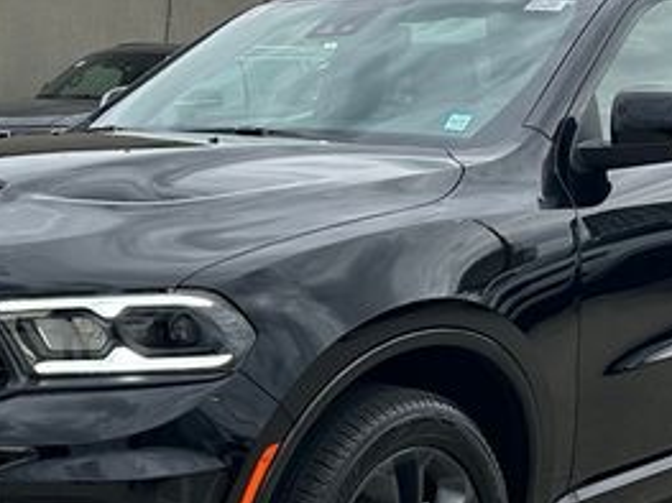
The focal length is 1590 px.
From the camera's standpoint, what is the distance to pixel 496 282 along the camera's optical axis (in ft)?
11.8

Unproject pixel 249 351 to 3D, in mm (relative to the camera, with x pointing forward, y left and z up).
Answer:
(3042, 166, -191)

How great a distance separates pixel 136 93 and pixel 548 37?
4.69ft

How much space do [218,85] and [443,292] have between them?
1.55 m

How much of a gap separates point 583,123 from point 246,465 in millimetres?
1495

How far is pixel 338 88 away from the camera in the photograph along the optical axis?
4.39 metres

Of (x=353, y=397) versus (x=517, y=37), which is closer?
(x=353, y=397)

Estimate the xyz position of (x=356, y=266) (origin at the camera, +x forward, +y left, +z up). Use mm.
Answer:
(3279, -42, -32)

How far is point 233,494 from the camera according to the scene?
2.99 metres

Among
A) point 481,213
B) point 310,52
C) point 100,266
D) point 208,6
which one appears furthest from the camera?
point 208,6

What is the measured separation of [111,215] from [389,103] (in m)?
1.22

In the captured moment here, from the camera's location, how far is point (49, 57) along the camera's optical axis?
51.6 ft

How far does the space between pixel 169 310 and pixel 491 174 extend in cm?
104

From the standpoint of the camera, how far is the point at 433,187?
3613 millimetres

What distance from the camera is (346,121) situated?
423 centimetres

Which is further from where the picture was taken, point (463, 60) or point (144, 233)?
point (463, 60)

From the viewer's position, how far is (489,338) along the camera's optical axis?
3.56 meters

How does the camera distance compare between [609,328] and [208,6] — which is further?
[208,6]

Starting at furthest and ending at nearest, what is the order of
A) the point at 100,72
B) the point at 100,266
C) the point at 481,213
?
the point at 100,72
the point at 481,213
the point at 100,266

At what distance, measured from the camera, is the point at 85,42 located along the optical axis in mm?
16129

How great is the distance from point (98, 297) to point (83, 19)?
13.5m

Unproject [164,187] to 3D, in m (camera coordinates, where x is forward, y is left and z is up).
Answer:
(3.42, 0.37, 0.14)

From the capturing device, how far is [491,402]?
3760mm
